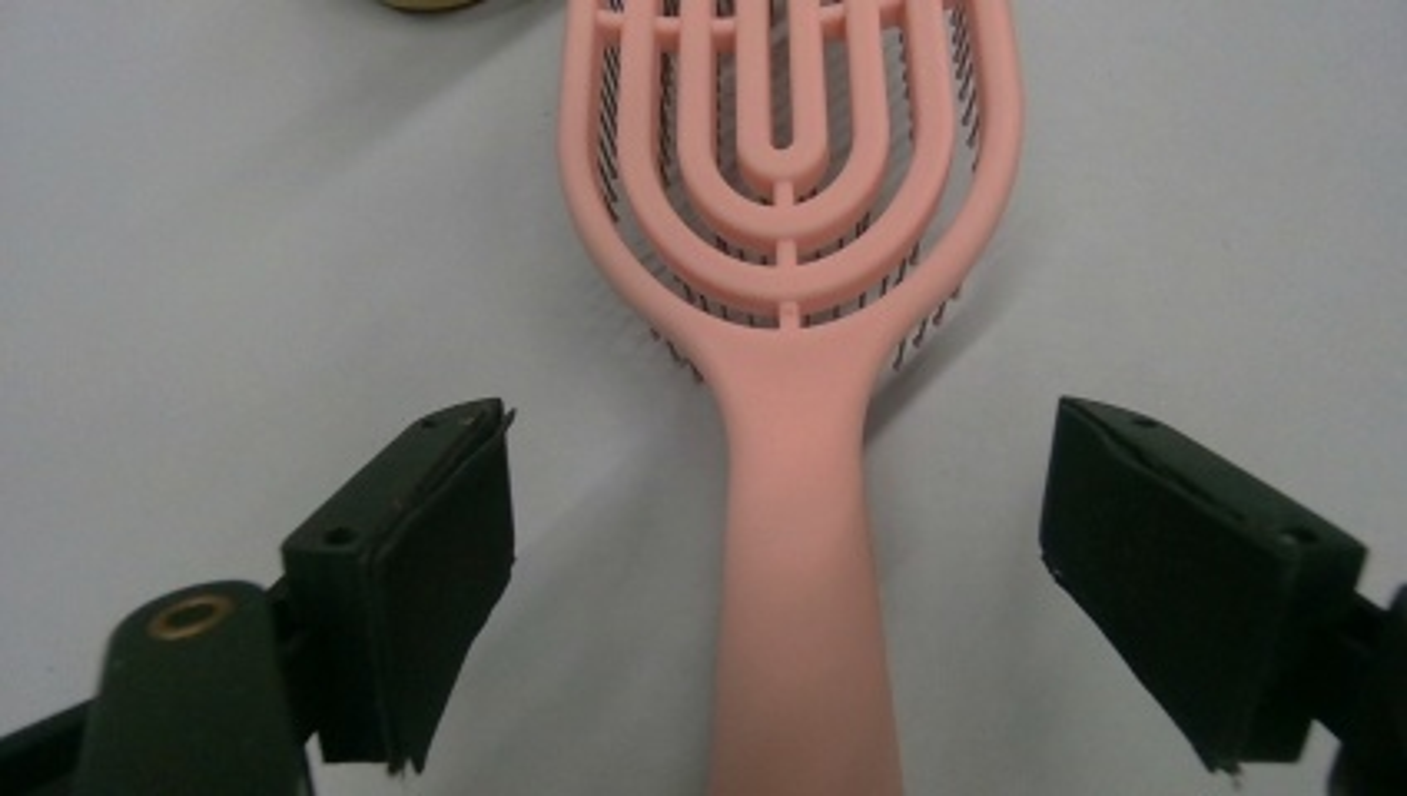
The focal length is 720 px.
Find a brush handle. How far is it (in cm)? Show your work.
Pixel: (804, 704)
Opposite edges: (725, 582), (874, 582)
Apparent size = 874 − 725 = 149 px
Real size ≈ 2.1 cm
Distance from the camera = focal length × real size ÷ apparent size = 720 × 2.1 ÷ 149 = 10.1 cm
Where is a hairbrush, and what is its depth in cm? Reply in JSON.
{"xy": [768, 117], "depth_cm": 11.2}
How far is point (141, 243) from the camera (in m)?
0.152
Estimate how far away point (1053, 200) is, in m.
0.148
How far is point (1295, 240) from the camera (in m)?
0.143
